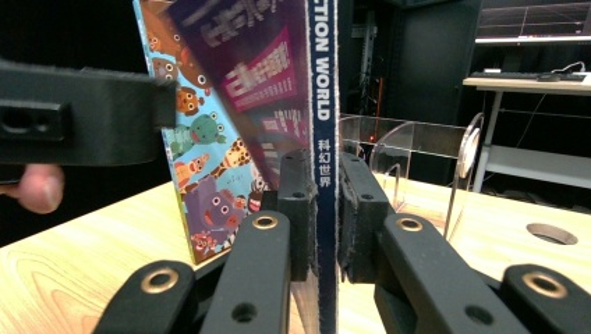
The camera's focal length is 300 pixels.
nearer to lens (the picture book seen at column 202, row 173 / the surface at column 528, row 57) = picture book seen at column 202, row 173
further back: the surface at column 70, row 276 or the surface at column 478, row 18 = surface at column 478, row 18
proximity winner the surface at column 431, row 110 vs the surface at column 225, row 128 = surface at column 225, row 128
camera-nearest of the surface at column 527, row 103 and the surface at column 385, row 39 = surface at column 527, row 103
